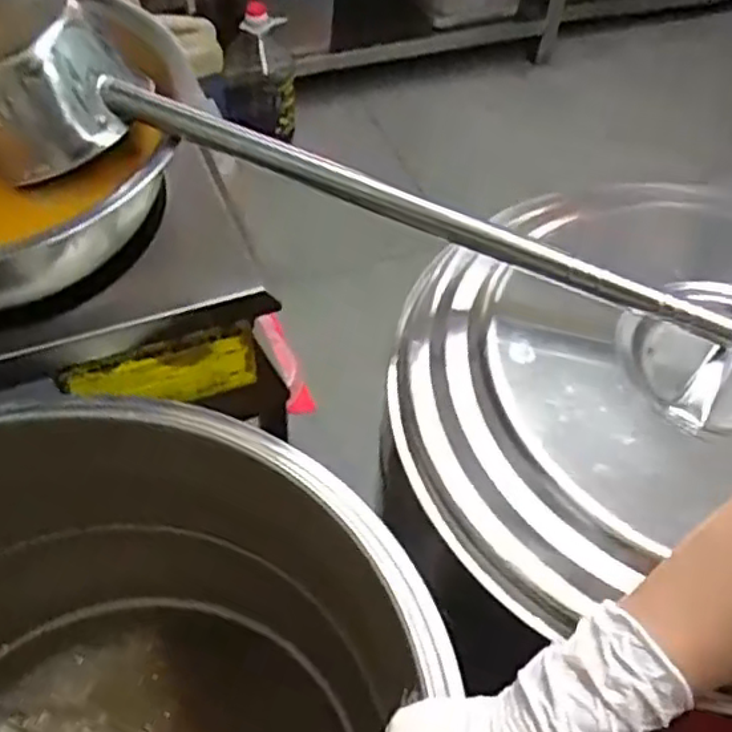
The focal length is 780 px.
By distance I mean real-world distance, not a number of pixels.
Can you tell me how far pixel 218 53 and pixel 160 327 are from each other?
1.293 meters

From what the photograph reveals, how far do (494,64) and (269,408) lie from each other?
1648 millimetres

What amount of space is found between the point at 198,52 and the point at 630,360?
146.5 cm

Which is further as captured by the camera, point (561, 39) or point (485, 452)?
point (561, 39)

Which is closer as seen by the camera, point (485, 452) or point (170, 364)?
point (485, 452)

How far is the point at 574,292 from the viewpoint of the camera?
52.0cm

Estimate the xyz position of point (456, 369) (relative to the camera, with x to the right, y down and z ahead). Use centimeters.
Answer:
(6.0, 0.3, 51.6)

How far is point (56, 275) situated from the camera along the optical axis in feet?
2.012

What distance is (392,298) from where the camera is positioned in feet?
4.134

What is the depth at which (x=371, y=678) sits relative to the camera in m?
0.529

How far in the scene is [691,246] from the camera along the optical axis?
0.625 metres

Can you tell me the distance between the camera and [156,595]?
688 millimetres

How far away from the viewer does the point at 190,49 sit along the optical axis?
1707 mm

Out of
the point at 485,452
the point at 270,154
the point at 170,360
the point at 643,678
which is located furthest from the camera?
the point at 170,360

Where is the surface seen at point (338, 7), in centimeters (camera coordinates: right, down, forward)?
(-6.3, -82.5, 186.0)

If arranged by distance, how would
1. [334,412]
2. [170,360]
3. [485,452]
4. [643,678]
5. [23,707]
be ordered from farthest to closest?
1. [334,412]
2. [23,707]
3. [170,360]
4. [485,452]
5. [643,678]

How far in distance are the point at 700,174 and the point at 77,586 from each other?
7.536 ft

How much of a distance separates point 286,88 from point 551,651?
5.542 ft

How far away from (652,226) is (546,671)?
1.305 ft

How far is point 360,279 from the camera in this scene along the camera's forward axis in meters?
1.245

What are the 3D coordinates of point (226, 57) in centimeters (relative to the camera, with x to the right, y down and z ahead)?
(-30.1, -66.5, 174.5)

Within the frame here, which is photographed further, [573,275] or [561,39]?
[561,39]

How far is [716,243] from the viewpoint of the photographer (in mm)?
620
